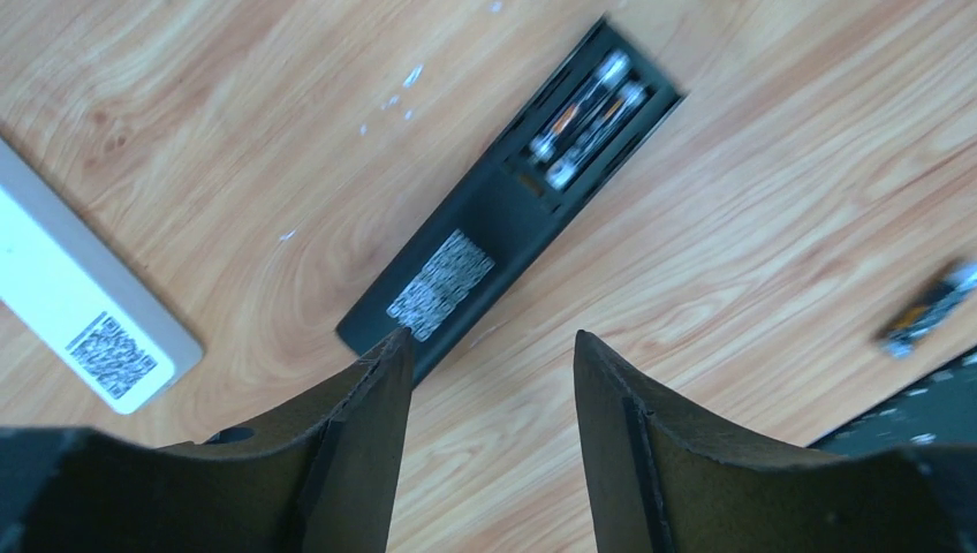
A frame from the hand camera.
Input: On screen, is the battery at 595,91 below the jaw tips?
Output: no
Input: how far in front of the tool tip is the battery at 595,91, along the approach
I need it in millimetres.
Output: 76
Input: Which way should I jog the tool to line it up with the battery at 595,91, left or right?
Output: right
